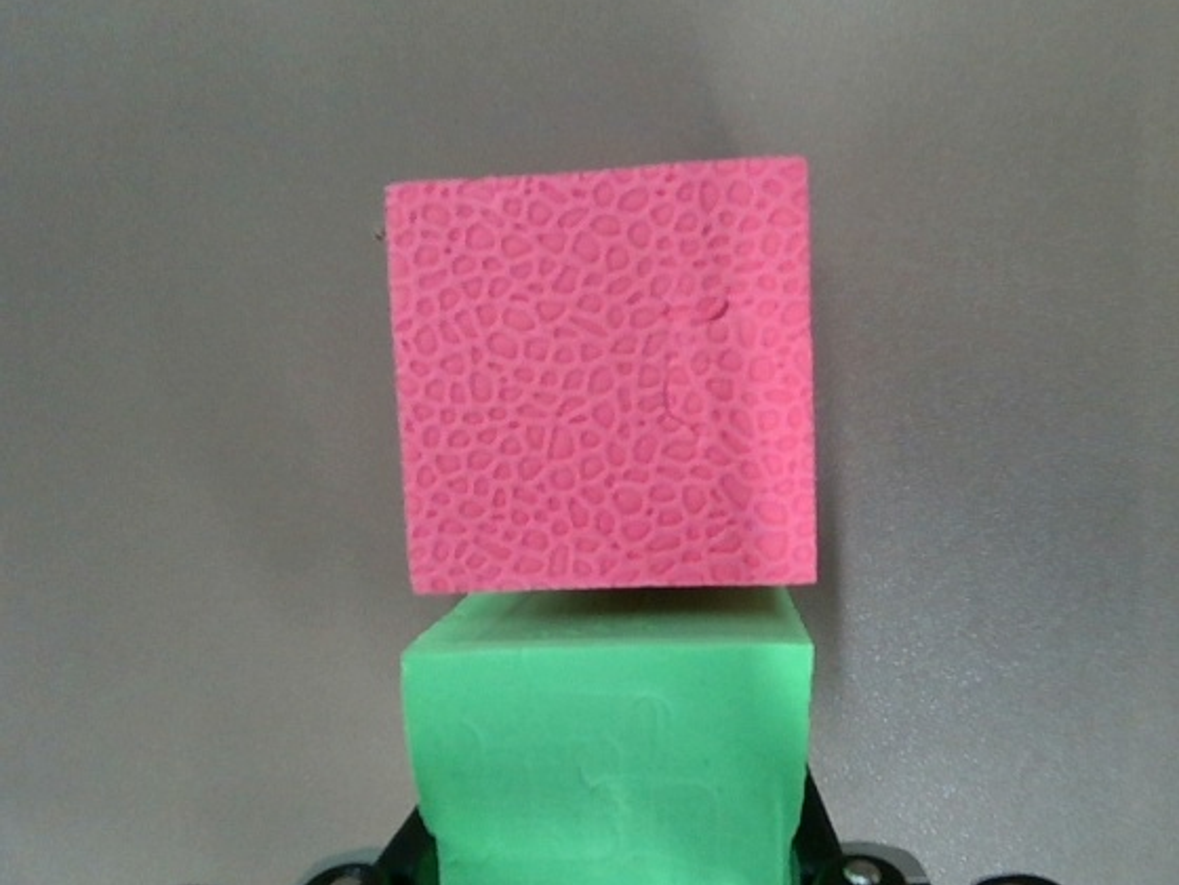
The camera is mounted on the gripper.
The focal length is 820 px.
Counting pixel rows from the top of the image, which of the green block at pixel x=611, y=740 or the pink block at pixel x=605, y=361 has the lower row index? The pink block
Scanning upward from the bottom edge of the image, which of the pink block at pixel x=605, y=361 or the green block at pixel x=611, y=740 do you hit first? The green block
